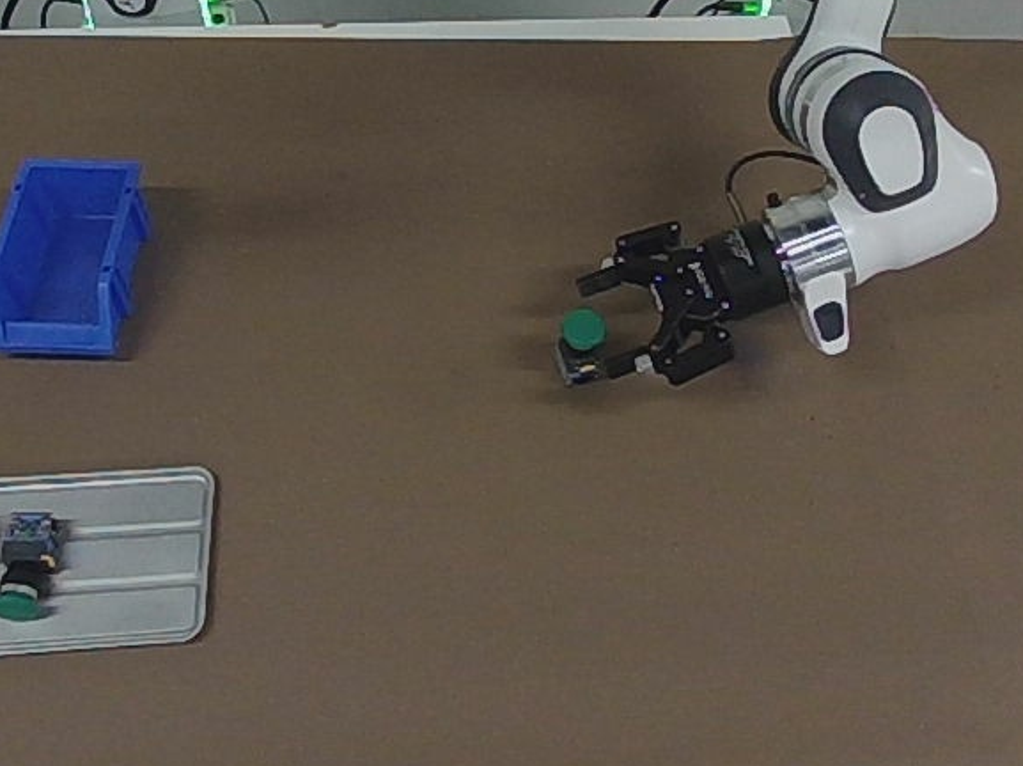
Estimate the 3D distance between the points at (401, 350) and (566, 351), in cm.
15.3
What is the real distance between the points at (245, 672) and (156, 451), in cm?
20.9
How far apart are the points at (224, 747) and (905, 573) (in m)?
0.554
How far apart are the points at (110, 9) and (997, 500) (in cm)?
108.2
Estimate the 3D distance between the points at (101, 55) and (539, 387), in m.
0.629
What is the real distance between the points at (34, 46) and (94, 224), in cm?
27.9
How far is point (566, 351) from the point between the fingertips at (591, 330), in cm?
4.3
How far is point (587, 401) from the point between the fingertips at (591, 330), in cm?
7.5
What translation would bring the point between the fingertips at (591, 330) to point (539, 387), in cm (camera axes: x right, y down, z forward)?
-4.2, 5.5, 4.6
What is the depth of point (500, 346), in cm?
101.2
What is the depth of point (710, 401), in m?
0.980
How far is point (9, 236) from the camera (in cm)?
99.2
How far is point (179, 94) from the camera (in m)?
1.186
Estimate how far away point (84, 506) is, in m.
0.910
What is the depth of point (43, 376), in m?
0.985
